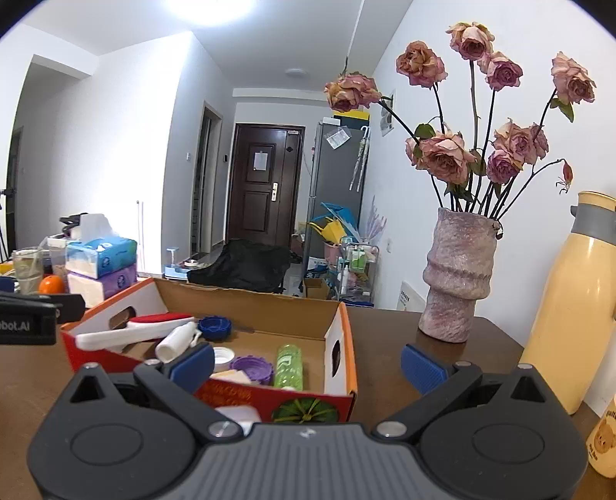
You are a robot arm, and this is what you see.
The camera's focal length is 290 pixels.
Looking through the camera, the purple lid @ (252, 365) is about 1.1 feet away.
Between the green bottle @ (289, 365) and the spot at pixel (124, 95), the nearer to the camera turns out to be the green bottle @ (289, 365).
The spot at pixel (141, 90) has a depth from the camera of 7.0 feet.
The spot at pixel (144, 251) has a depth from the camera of 8.6 feet.
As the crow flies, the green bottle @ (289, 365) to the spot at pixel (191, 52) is 11.1 feet.
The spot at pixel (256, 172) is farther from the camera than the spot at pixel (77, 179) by 7.2 feet.
